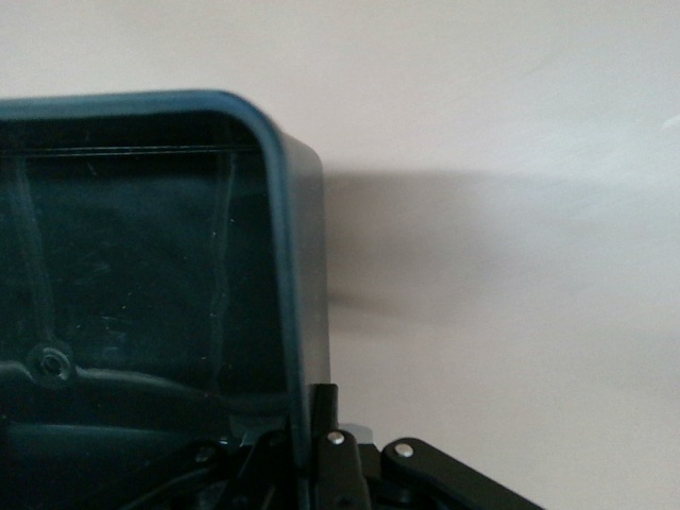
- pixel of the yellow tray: Not in the image.
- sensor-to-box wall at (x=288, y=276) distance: 10.4 centimetres.
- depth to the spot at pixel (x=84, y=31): 29.0 centimetres.
